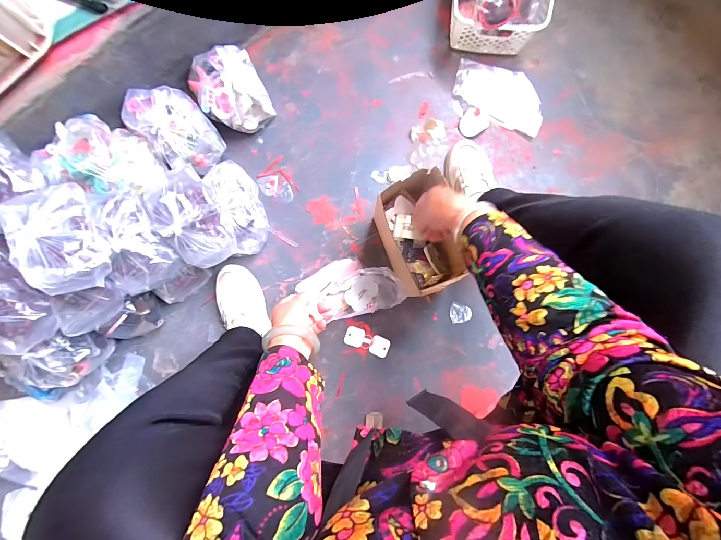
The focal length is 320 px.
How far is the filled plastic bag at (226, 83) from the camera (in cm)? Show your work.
Opposite edges: (212, 47), (254, 133)
Real size ≈ 20.3 cm
Size in the image = √((254 - 212)² + (133 - 47)²) = 96 px
Distance from the camera = focal length × real size / size in the image = 320 × 20.3 / 96 = 67.7 cm
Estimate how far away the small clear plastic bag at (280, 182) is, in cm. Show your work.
Opposite edges: (271, 162), (291, 201)
Real size ≈ 10.0 cm
Size in the image = √((291 - 271)² + (201 - 162)²) = 44 px
Distance from the camera = focal length × real size / size in the image = 320 × 10.0 / 44 = 72.7 cm
